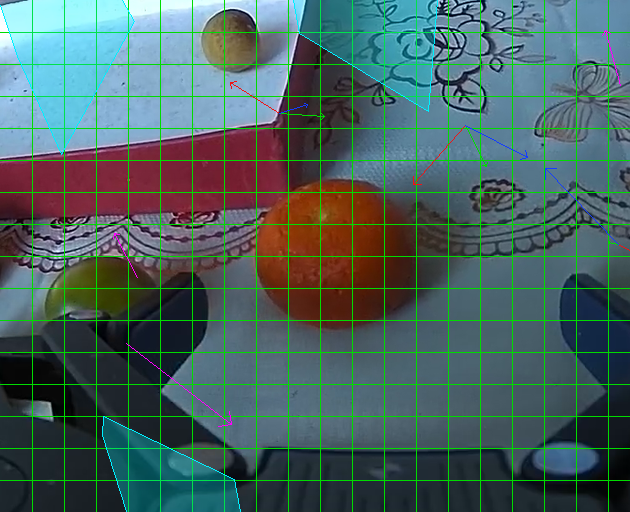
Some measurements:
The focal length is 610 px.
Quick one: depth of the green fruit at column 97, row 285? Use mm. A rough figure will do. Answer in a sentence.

The depth at the green fruit at column 97, row 285 is 162 millimeters.

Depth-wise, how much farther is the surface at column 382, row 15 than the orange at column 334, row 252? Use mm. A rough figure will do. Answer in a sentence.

The range offset of the surface at column 382, row 15 beyond the orange at column 334, row 252 is 149 millimeters.

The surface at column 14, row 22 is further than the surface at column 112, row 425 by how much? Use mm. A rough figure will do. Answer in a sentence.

The distance from the camera to the surface at column 14, row 22 exceeds that to the surface at column 112, row 425 by 291 millimeters.

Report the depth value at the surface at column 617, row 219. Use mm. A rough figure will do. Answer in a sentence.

In this image, the depth of the surface at column 617, row 219 is roughly 179 millimeters.

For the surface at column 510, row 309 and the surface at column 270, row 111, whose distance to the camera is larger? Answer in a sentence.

Of the surface at column 510, row 309 and the surface at column 270, row 111, the more remote from the camera is the surface at column 270, row 111.

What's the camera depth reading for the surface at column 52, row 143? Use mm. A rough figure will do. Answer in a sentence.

Measured from the camera, the surface at column 52, row 143 is 266 millimeters away.

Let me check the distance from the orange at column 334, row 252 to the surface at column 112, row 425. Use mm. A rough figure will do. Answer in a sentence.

The vector from the orange at column 334, row 252 to the surface at column 112, row 425 has a length of 94 millimeters.

